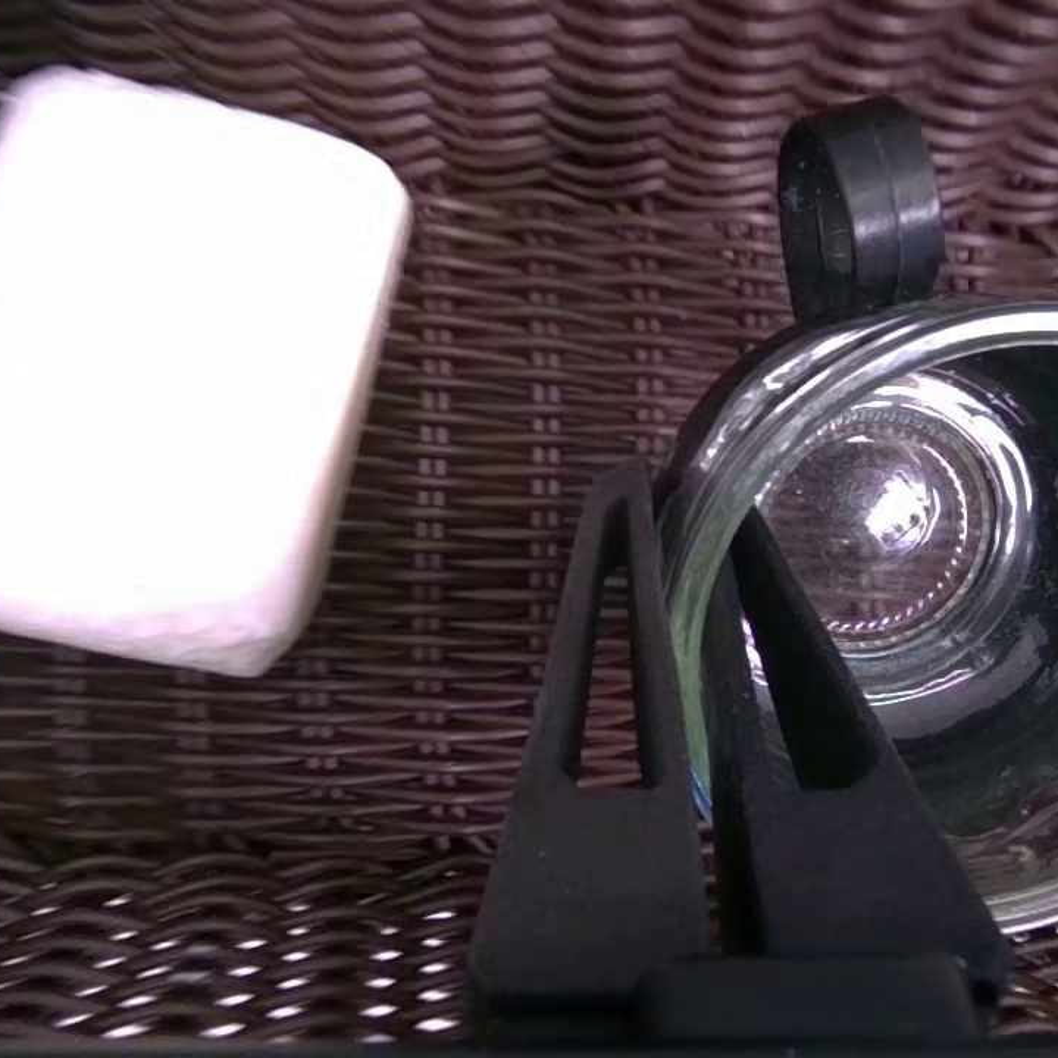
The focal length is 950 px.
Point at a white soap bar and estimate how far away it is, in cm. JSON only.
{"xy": [131, 428], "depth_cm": 13.9}
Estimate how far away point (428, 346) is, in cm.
17.9
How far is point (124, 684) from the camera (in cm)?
16.8
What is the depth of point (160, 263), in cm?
14.1
